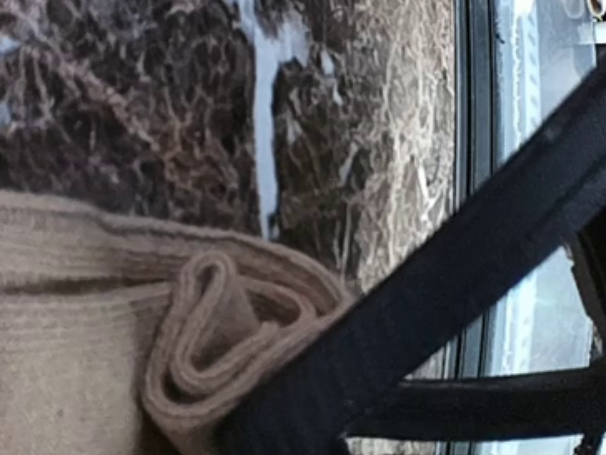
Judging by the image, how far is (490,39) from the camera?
0.214 metres

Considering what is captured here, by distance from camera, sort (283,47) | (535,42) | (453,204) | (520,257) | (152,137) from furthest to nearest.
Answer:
(535,42)
(453,204)
(283,47)
(152,137)
(520,257)

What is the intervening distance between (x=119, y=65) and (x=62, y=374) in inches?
1.58

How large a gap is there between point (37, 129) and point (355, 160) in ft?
0.251

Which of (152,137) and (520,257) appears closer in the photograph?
(520,257)

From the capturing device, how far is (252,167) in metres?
0.096

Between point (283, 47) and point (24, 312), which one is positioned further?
point (283, 47)

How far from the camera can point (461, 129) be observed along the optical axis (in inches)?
7.18

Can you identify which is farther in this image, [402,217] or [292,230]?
[402,217]

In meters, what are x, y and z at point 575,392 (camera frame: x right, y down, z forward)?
(0.050, 0.031, 0.094)

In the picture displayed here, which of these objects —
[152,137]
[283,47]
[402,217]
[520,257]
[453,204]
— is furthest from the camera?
[453,204]

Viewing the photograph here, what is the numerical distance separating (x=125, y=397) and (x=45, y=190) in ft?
0.092

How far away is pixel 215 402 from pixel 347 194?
0.205 feet

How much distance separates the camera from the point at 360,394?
6.4cm

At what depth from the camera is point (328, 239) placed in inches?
4.62

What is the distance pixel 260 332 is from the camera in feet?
0.275

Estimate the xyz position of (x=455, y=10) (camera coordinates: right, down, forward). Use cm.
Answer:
(5.2, -7.2, 17.9)

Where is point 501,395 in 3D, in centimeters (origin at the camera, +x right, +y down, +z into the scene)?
(3.6, 3.1, 9.7)

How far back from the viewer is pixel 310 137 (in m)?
0.110

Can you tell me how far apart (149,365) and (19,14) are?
0.155 ft

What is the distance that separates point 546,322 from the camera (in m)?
0.310

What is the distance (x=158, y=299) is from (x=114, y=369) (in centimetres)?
1.2

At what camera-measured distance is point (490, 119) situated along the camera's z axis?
0.692 feet
